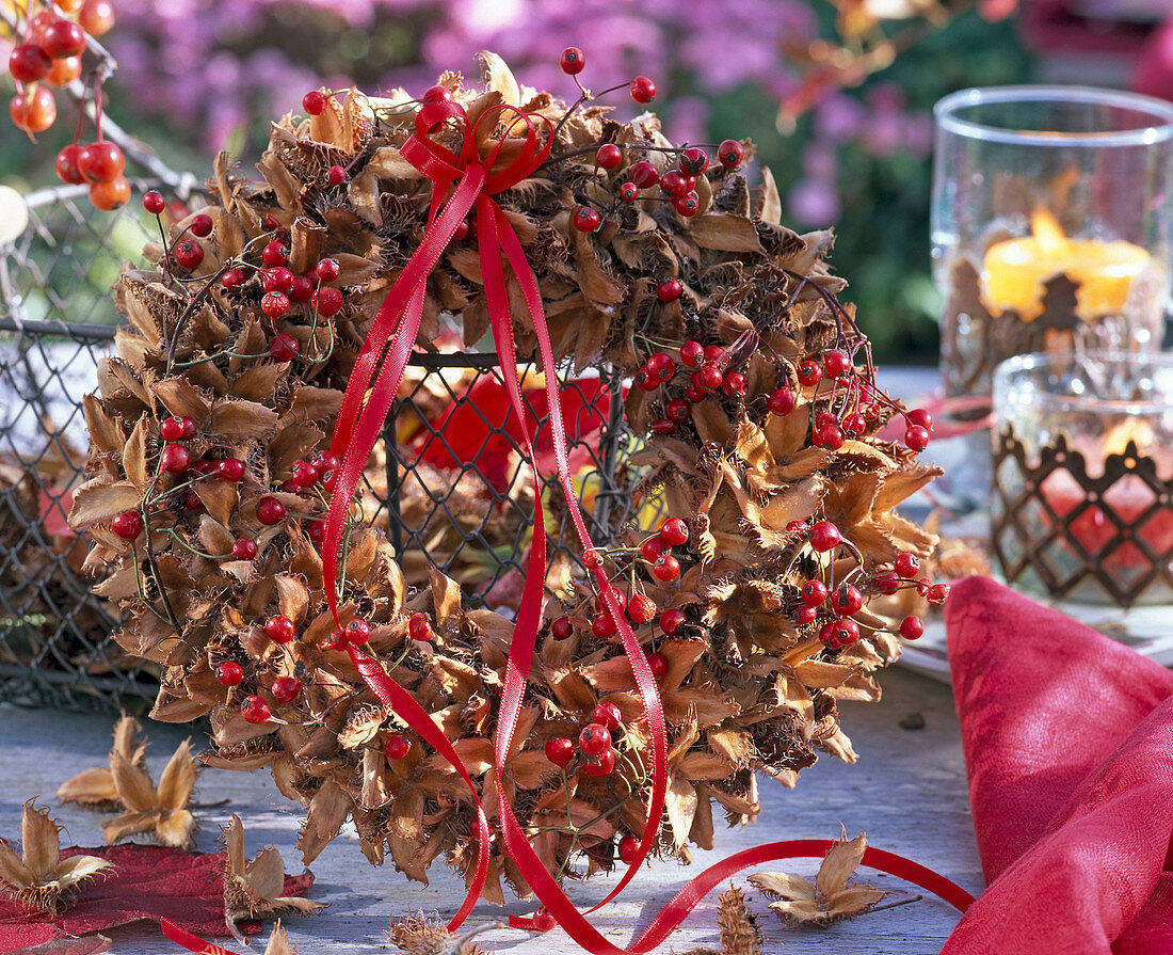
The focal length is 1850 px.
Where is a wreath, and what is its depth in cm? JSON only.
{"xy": [645, 602], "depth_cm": 45.9}
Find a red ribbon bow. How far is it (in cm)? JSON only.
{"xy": [523, 648], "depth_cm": 46.1}
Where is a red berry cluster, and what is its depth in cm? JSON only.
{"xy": [854, 588], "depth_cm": 47.6}
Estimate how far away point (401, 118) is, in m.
0.48
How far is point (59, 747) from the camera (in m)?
0.58
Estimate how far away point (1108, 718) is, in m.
0.52
